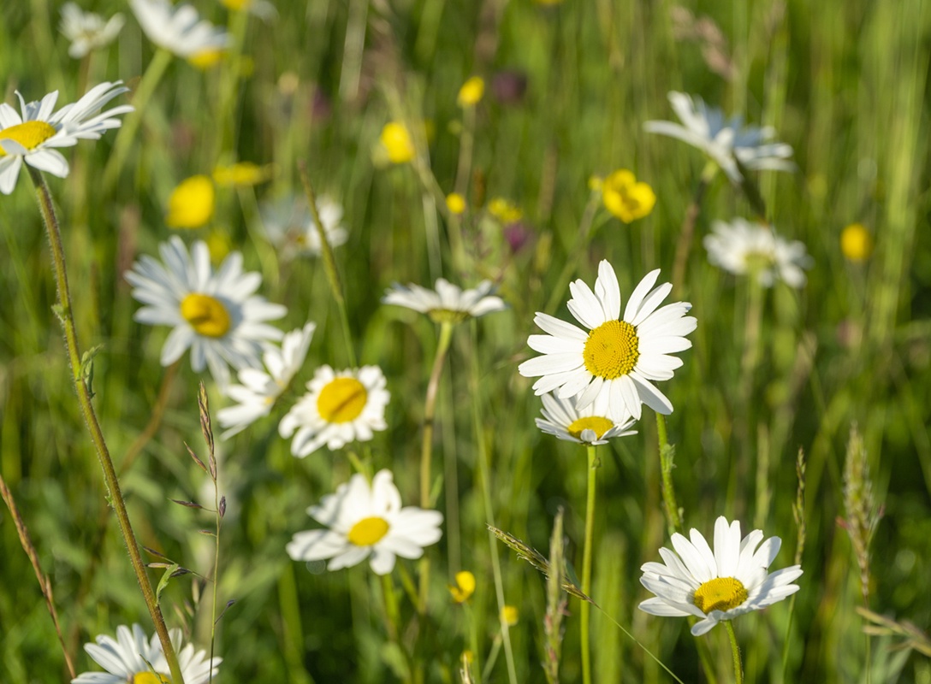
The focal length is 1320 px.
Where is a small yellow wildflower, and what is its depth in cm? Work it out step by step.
Location: (627, 197)
Opposite edges: (604, 179), (648, 213)
Size in the image = √((648 − 604)² + (213 − 179)²) = 56 px
True size ≈ 1.8 cm
Depth = focal length × true size / size in the image = 1320 × 1.8 / 56 = 42.4 cm
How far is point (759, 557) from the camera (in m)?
0.318
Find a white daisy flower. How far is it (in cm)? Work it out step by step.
Location: (611, 346)
Opposite edges: (521, 374), (693, 318)
Size in the image = √((693 − 521)² + (374 − 318)²) = 181 px
True size ≈ 4.6 cm
Depth = focal length × true size / size in the image = 1320 × 4.6 / 181 = 33.5 cm
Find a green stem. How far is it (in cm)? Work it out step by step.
Location: (134, 116)
Opposite edges: (104, 192), (164, 50)
Size in the image = √((164 − 104)² + (192 − 50)²) = 154 px
True size ≈ 6.7 cm
Depth = focal length × true size / size in the image = 1320 × 6.7 / 154 = 57.4 cm
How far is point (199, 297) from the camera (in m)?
0.446
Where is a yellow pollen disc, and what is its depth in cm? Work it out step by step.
Location: (611, 350)
Opposite edges: (593, 374), (630, 324)
Size in the image = √((630 − 593)² + (374 − 324)²) = 62 px
True size ≈ 1.6 cm
Depth = focal length × true size / size in the image = 1320 × 1.6 / 62 = 34.1 cm
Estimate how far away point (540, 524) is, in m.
0.510
